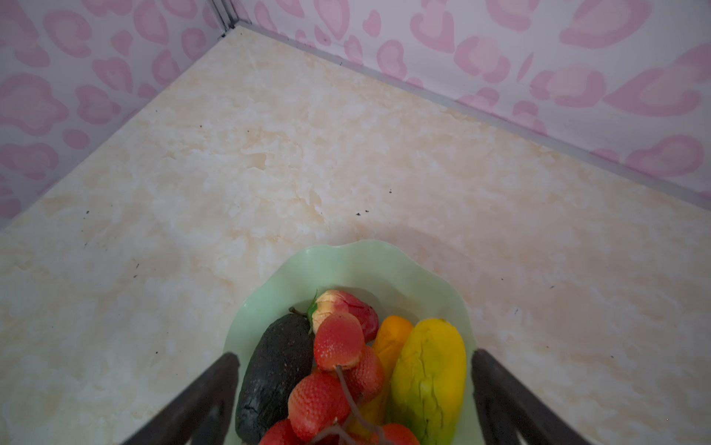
lateral correction for the brown twiggy stem seen at (x=376, y=428)	right
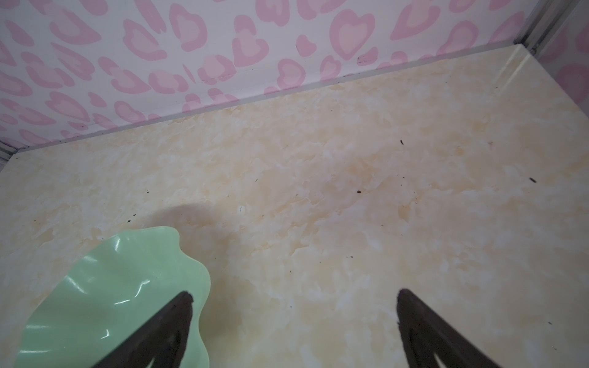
lateral correction for the pale green fruit bowl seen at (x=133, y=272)	left
